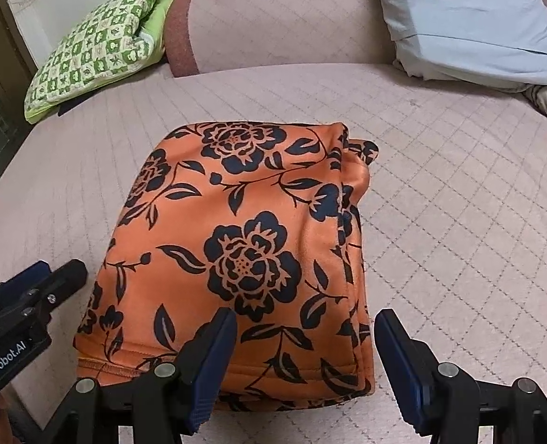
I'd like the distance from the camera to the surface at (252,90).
46.2 cm

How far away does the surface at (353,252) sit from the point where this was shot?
19.9 cm

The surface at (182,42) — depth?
54.1 cm

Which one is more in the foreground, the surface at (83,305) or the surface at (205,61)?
the surface at (83,305)

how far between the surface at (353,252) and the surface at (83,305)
29.2 cm

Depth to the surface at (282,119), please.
39.0 cm

